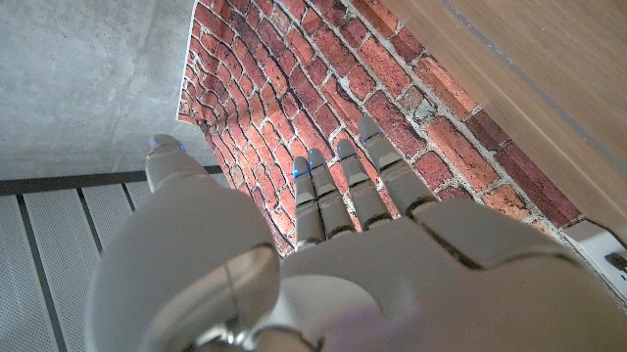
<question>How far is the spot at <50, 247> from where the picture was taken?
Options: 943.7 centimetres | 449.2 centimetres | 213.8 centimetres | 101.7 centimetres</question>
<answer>101.7 centimetres</answer>
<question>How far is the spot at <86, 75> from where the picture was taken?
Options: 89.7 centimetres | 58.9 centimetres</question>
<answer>89.7 centimetres</answer>
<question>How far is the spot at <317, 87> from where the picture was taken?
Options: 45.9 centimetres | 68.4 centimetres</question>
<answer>68.4 centimetres</answer>
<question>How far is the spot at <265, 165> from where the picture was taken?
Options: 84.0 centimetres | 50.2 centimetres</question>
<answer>84.0 centimetres</answer>
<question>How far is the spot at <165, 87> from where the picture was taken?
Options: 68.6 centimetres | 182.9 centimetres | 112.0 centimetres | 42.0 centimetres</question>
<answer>112.0 centimetres</answer>
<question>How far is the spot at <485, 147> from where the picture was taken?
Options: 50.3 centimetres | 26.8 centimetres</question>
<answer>50.3 centimetres</answer>
